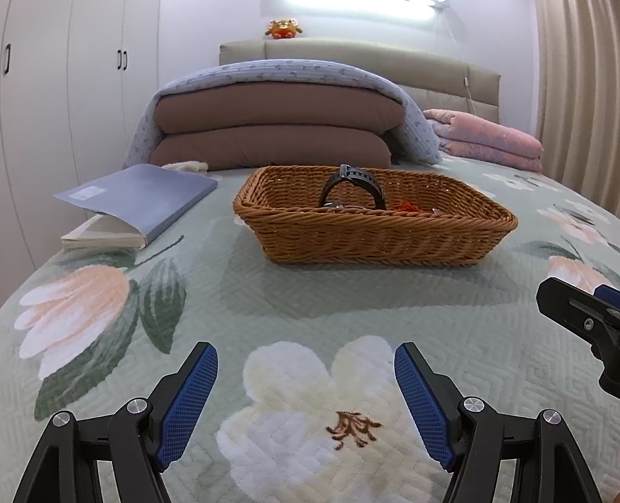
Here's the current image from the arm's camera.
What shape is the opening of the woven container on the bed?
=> roughly rectangular
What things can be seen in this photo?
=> A bed with a floral cover, a wicker basket holding a black-strapped watch, a blue-covered book, folded bedding, white cupboards, a curtain and black and blue gripper fingers.
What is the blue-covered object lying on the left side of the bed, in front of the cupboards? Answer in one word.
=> book
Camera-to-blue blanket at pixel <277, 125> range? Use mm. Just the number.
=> 654
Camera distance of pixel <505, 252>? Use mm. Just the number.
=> 317
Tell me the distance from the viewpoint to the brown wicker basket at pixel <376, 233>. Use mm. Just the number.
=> 251
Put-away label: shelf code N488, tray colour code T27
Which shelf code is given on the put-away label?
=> N488
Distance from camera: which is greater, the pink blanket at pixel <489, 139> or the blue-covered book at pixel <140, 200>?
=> pink blanket
